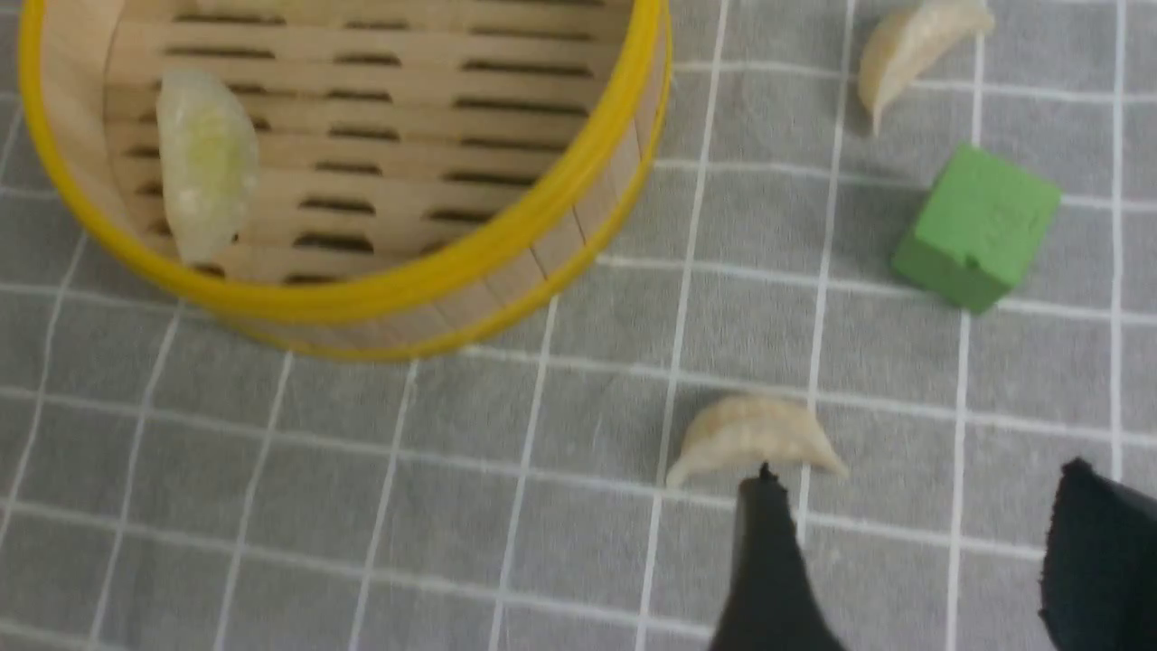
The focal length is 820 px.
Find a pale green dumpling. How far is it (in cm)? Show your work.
Pixel: (202, 120)
Endpoints: (202, 71), (218, 253)
Apparent size = √((218 − 202)² + (253 − 71)²) = 183 px
Real size ≈ 6.4 cm
Distance = focal length × real size ÷ apparent size = 820 × 6.4 ÷ 183 = 28.7 cm
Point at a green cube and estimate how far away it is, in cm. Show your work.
Pixel: (970, 245)
Endpoints: (943, 296), (1010, 164)
Apparent size = √((1010 − 943)² + (296 − 164)²) = 148 px
Real size ≈ 4.7 cm
Distance = focal length × real size ÷ apparent size = 820 × 4.7 ÷ 148 = 26.0 cm
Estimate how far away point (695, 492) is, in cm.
28.1
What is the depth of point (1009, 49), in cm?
30.7
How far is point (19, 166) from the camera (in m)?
0.35
